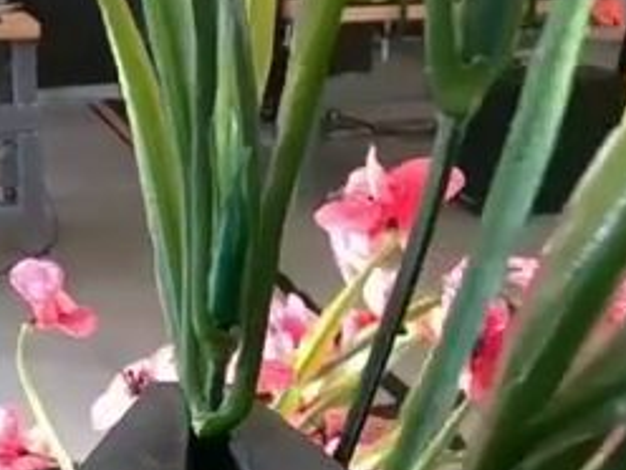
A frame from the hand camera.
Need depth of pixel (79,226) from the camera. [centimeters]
323.7 centimeters from the camera.
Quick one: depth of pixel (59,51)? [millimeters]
4108 millimeters.
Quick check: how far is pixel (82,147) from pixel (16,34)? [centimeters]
About 168.8 centimeters apart.
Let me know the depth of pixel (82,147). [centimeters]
Looks like 422.0 centimeters.
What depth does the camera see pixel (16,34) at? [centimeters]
Maybe 256.3 centimeters.
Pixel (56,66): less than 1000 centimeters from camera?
Yes.
